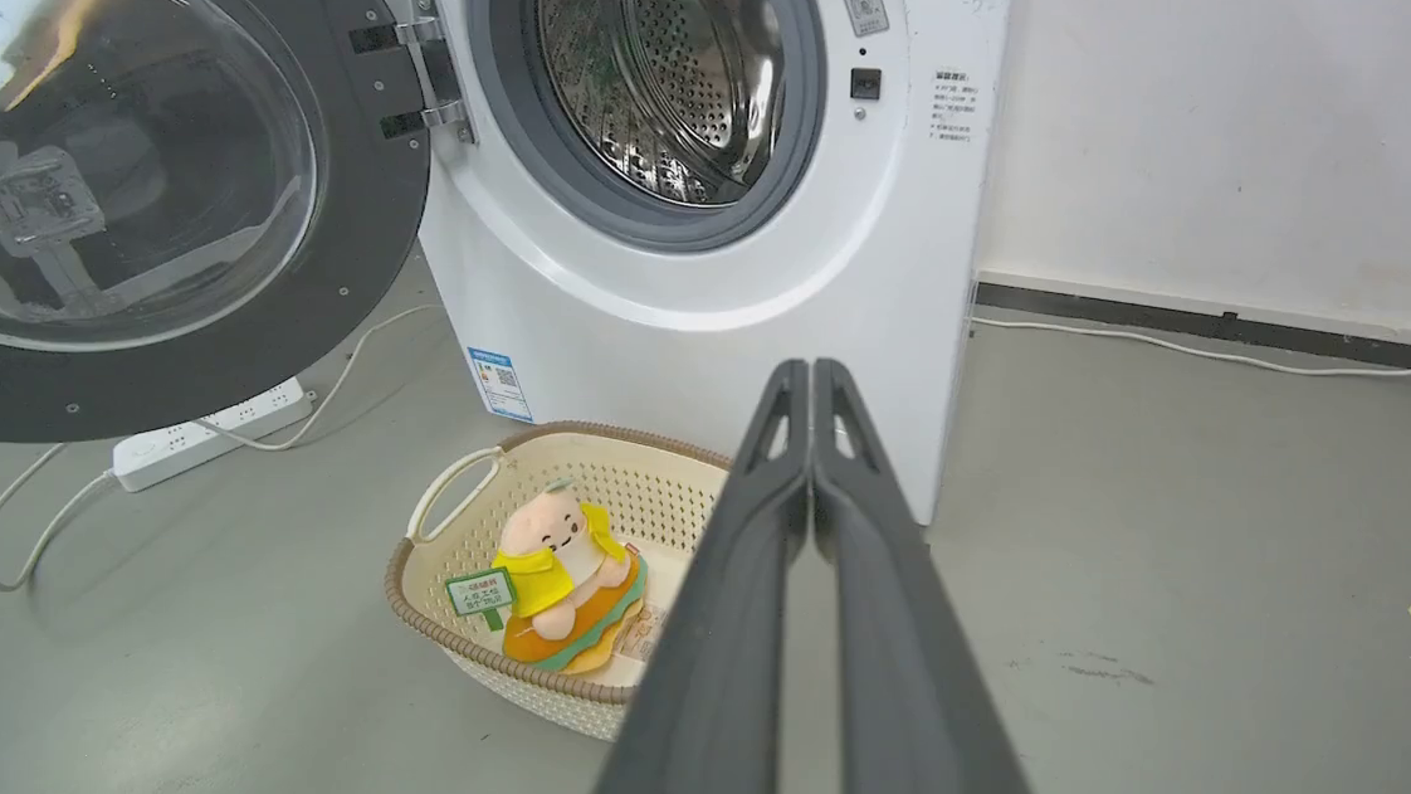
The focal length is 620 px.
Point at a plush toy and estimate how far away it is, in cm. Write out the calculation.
Position in the image: (577, 575)
Edge pixels: (499, 544), (623, 622)
Size in the image = √((623 − 499)² + (622 − 544)²) = 146 px
True size ≈ 13.6 cm
Distance = focal length × true size / size in the image = 620 × 13.6 / 146 = 57.8 cm
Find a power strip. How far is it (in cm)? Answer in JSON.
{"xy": [152, 456], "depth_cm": 79.7}
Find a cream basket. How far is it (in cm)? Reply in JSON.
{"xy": [644, 475], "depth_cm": 64.7}
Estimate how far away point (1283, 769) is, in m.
0.496
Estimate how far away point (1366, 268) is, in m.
0.871
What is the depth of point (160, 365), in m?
0.479
